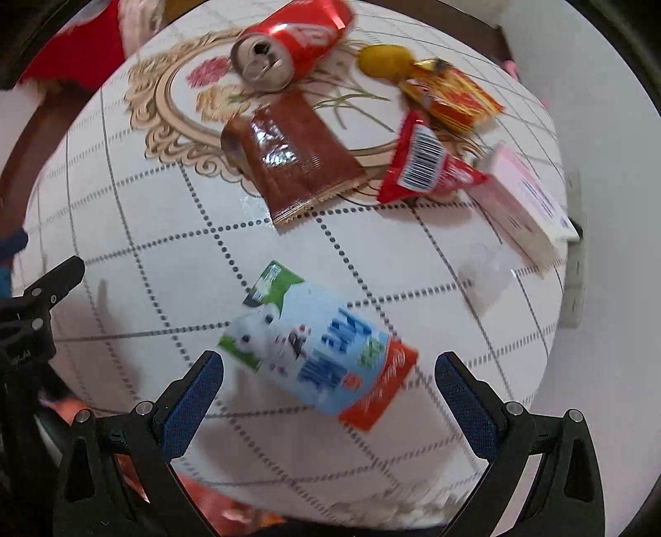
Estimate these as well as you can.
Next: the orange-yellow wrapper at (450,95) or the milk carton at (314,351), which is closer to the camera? The milk carton is closest.
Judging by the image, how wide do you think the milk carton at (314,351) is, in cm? I'd say 6.1 cm.
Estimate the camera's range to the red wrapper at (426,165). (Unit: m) It's about 0.124 m away.
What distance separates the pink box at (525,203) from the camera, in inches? Maybe 5.2 in.
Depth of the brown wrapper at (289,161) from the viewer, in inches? It's roughly 5.8 in from the lens.
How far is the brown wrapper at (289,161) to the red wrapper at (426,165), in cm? Somewhere around 8.2 cm.
